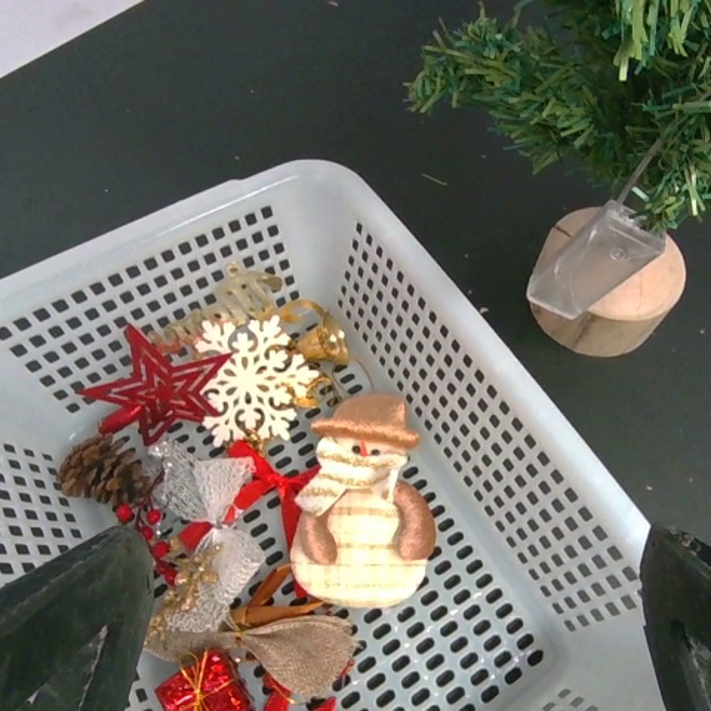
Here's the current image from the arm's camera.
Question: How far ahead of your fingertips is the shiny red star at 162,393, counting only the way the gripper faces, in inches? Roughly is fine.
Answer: about 9 in

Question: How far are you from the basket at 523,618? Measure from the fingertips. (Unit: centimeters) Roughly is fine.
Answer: about 27 cm

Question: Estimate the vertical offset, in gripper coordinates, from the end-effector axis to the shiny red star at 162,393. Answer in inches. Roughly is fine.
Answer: down: 4 in

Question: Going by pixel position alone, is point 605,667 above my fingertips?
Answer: no

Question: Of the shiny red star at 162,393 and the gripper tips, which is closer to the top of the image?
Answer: the shiny red star at 162,393

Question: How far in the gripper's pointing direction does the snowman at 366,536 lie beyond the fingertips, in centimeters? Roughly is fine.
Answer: about 18 cm

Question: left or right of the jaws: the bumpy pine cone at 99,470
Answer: left

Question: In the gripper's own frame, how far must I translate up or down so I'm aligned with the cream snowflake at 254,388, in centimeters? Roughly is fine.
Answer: down: 10 cm

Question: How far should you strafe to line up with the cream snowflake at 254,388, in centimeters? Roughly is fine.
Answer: left: 9 cm

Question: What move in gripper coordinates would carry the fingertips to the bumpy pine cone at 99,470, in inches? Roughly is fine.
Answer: left: 7 in, down: 5 in, forward: 8 in

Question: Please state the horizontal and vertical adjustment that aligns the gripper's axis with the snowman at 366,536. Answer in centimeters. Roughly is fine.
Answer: left: 2 cm, down: 16 cm

